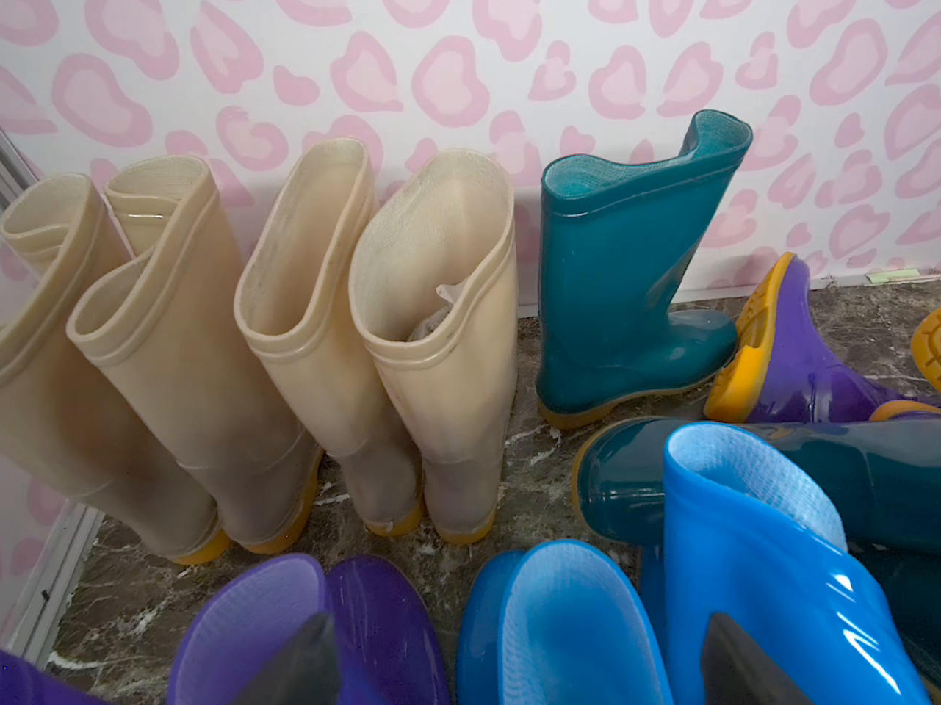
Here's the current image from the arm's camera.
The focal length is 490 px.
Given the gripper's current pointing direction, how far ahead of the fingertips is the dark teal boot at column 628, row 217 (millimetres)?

approximately 263 millimetres

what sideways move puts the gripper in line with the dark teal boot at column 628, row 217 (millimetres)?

73 millimetres right

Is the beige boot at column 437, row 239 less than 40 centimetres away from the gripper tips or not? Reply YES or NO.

YES

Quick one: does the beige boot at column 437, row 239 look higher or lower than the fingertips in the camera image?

higher

